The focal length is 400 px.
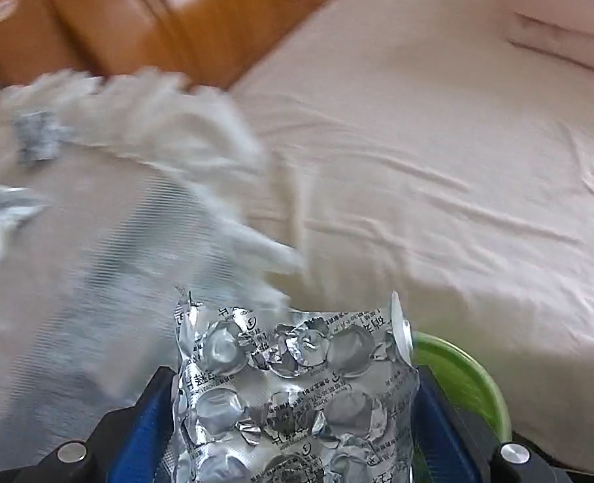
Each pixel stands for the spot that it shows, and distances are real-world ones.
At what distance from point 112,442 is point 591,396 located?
0.608 metres

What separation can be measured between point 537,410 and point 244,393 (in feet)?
1.851

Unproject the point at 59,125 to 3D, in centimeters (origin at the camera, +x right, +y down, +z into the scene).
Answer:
(-24.4, -12.5, 35.3)

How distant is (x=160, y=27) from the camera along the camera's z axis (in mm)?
686

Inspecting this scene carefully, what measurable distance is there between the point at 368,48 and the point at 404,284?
0.678m

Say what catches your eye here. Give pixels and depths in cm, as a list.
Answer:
- silver foil blister pack [287,423]: 10.4 cm
- grey wad [35,139]: 32.9 cm
- green bin [463,371]: 45.5 cm
- pink bed [522,168]: 64.7 cm

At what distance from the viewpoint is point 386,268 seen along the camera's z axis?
57.1 centimetres

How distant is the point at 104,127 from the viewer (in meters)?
0.342

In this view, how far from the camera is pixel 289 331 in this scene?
0.397ft

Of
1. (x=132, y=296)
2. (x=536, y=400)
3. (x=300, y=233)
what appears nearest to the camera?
(x=132, y=296)

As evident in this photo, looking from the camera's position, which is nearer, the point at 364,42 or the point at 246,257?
the point at 246,257

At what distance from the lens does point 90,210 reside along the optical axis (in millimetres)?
288

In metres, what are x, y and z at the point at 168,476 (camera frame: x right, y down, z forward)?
(-0.035, 0.063, 0.092)

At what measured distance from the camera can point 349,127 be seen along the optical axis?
2.492ft

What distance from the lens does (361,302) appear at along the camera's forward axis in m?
0.569

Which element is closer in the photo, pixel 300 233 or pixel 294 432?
pixel 294 432

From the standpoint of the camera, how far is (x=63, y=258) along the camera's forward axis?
0.868 feet

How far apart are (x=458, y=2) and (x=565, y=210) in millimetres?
889
